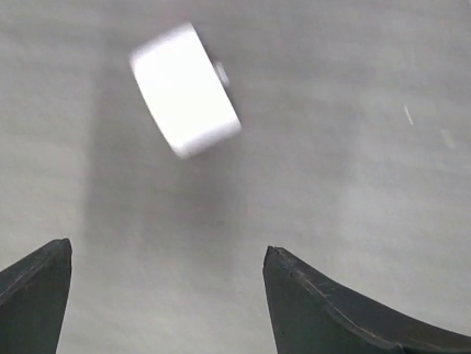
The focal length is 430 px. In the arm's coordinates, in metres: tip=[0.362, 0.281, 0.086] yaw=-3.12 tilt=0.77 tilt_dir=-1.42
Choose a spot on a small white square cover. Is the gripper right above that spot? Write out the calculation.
Small white square cover: pixel (190, 107)
Going straight down, the gripper lands at: (184, 224)
Gap right in the image ≈ 0.002 m
Gap up in the image ≈ 0.057 m
Image right, in the arm's axes = (cos(yaw), sin(yaw)) = (cos(-3.12), sin(-3.12)) = (-1.000, -0.022)
Image up, in the arm's axes = (-sin(yaw), cos(yaw)) = (0.022, -1.000)
Move = gap right × image right + gap up × image up = 0.002 × (-1.000, -0.022) + 0.057 × (0.022, -1.000) = (-0.001, -0.057) m
New position = tip + move = (0.362, 0.281) + (-0.001, -0.057) = (0.361, 0.224) m
Length of the move = √((-0.001)² + (-0.057)²) = 0.057 m
Lined up (within 0.02 m)? 0.057 ≥ 0.02, so no
